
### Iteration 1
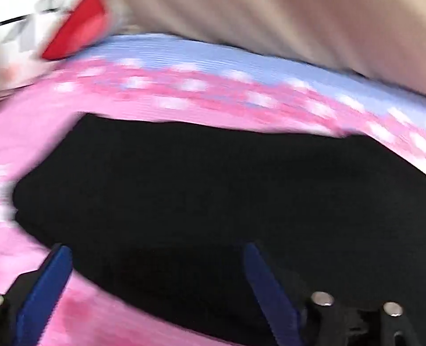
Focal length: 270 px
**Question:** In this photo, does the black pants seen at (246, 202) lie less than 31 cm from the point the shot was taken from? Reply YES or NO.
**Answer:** YES

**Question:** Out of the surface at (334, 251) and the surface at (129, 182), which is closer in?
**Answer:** the surface at (334, 251)

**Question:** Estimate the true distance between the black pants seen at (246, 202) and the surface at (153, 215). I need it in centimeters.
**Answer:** 8.2 cm

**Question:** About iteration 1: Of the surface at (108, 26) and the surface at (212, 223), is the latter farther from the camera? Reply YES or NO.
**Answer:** NO


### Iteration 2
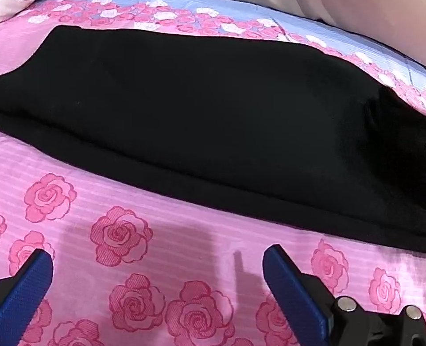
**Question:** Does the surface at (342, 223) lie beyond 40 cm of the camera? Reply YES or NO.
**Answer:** NO

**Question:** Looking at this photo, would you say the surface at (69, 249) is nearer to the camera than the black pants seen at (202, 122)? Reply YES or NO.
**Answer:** YES

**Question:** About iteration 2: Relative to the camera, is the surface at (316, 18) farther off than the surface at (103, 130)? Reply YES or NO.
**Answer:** YES

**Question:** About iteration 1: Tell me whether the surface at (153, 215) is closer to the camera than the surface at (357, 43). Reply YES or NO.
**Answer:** YES

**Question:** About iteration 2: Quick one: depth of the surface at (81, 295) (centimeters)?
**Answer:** 12.3 cm

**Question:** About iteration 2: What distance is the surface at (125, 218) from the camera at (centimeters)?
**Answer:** 15.8 cm

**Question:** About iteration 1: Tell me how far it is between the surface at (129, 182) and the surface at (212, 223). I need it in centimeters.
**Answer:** 8.6 cm

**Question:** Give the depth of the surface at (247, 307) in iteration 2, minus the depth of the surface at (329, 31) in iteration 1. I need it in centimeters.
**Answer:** -23.7 cm

